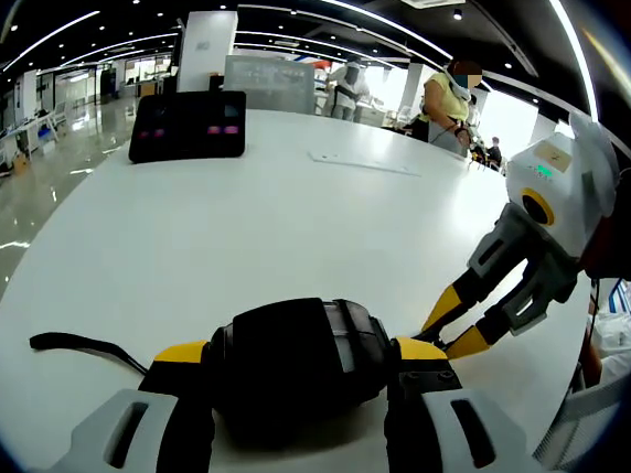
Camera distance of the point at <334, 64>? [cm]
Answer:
527.6 cm.
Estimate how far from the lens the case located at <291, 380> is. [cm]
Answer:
Around 6.6 cm.
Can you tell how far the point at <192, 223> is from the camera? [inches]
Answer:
About 9.4 in from the camera.
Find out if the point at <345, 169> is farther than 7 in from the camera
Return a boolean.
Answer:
true
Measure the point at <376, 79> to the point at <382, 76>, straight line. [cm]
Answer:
About 20.8 cm.
